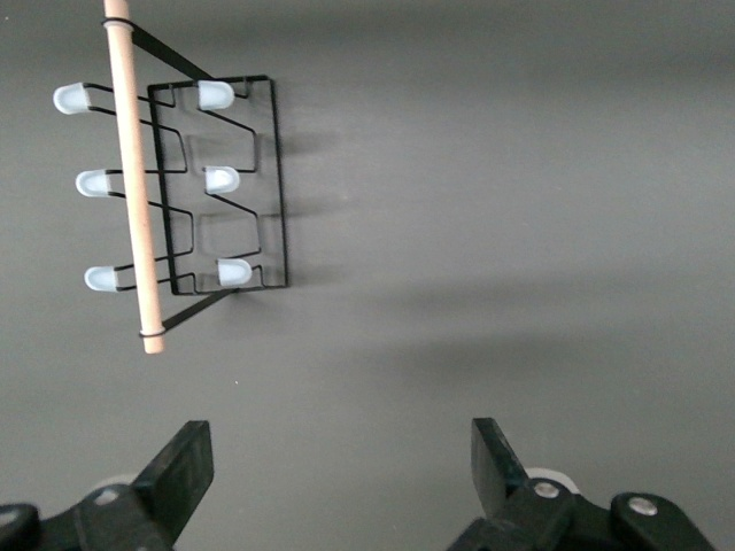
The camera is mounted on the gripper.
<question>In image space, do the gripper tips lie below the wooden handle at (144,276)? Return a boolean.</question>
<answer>True</answer>
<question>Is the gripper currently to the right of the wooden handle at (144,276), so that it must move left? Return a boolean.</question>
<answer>True</answer>
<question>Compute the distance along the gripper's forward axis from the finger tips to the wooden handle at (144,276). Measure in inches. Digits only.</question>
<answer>6.7</answer>
